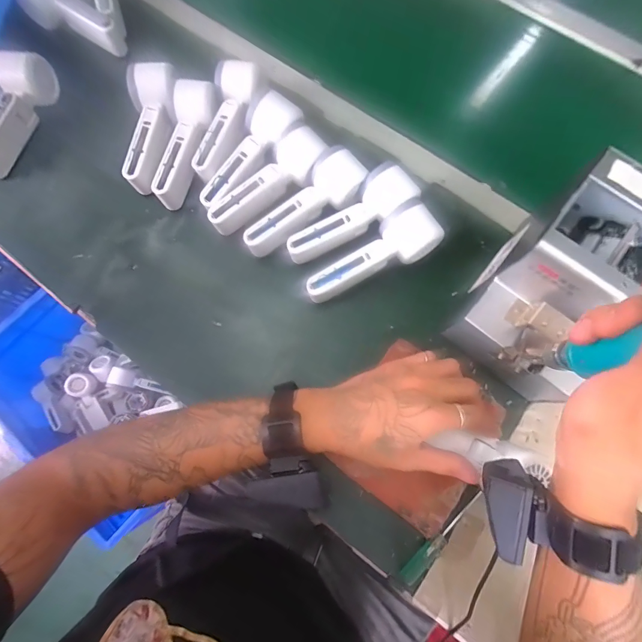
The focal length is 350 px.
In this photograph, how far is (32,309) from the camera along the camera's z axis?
73.0cm

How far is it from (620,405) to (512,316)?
15.0 centimetres

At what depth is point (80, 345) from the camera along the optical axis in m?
0.845

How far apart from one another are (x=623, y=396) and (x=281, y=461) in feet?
0.797

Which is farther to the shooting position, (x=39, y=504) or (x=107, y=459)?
(x=107, y=459)

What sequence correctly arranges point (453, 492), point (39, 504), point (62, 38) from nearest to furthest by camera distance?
1. point (39, 504)
2. point (453, 492)
3. point (62, 38)

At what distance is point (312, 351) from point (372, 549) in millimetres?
215

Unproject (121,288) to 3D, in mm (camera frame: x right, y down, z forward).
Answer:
(-244, -39, 425)

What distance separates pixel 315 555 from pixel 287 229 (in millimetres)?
423

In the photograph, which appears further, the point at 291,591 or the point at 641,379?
the point at 291,591

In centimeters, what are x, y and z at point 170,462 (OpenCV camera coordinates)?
(-12.7, 12.0, 29.4)

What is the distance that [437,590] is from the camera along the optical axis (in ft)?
1.124

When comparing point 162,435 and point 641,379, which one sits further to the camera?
point 162,435

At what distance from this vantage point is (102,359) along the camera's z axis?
2.731ft

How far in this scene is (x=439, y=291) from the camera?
41.3 cm

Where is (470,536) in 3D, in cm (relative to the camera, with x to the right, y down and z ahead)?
(15.1, 21.7, 35.0)

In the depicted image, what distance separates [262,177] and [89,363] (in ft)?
2.361

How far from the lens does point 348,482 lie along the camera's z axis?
1.189 ft

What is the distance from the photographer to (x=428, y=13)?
117.4 centimetres

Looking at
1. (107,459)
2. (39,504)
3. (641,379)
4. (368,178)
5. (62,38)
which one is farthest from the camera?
(62,38)

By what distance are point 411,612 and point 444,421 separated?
352mm

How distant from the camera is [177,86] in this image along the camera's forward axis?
40.9 cm

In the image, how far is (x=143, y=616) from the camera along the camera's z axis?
243 mm
